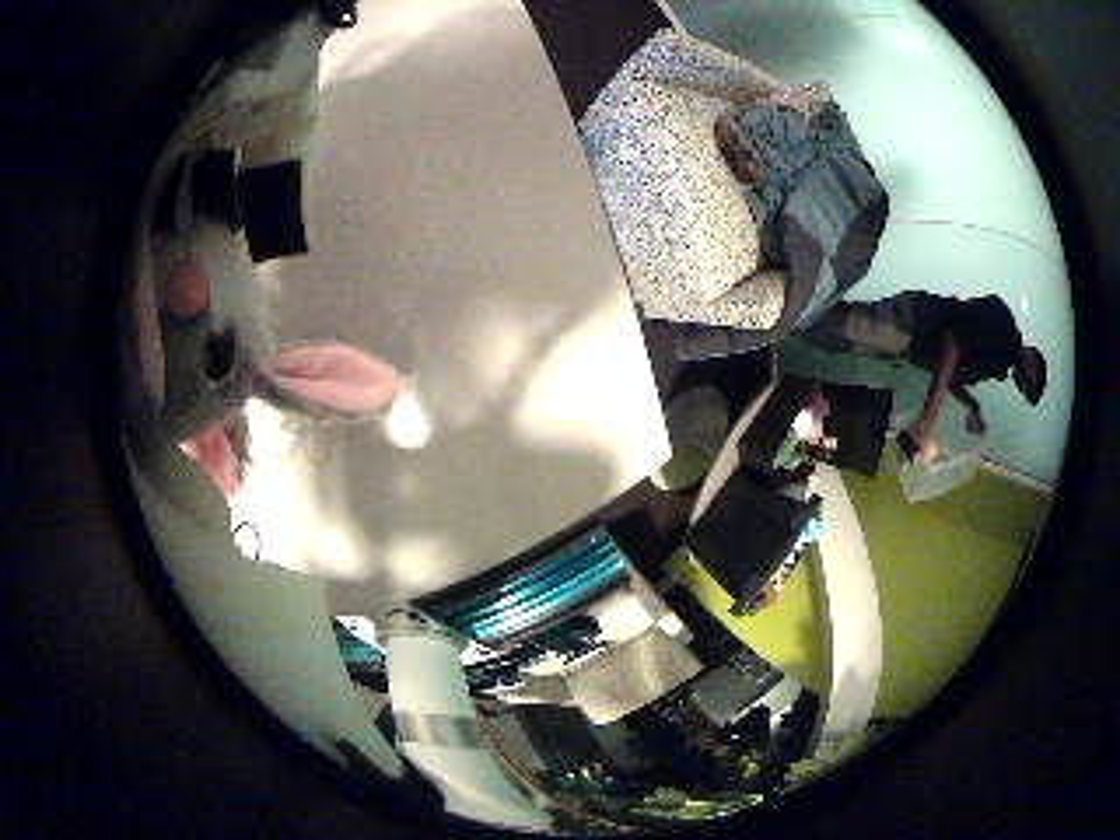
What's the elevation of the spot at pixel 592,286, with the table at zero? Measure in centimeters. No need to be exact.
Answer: 0cm.
